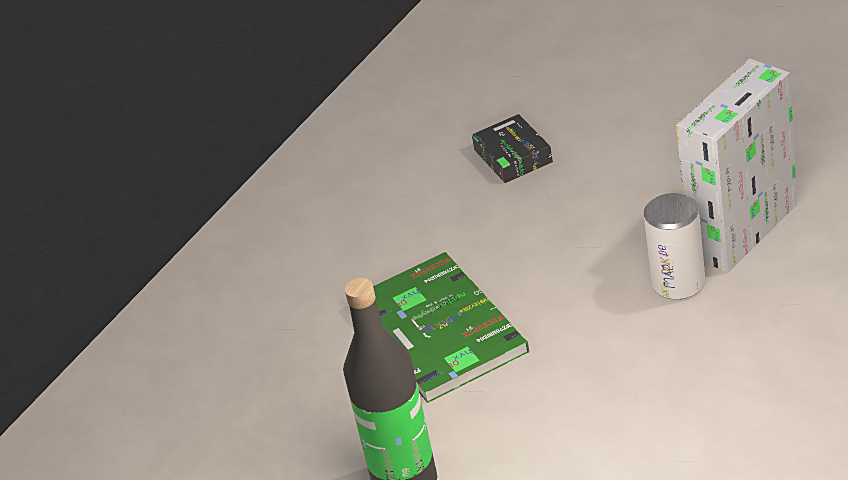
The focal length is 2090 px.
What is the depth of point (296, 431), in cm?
249.0
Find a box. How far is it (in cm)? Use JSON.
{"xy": [740, 161], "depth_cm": 250.6}
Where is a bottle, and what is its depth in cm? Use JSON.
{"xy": [384, 395], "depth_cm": 226.2}
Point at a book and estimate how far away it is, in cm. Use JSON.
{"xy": [446, 326], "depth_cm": 256.1}
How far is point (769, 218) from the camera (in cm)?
261.3
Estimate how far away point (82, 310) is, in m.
4.013
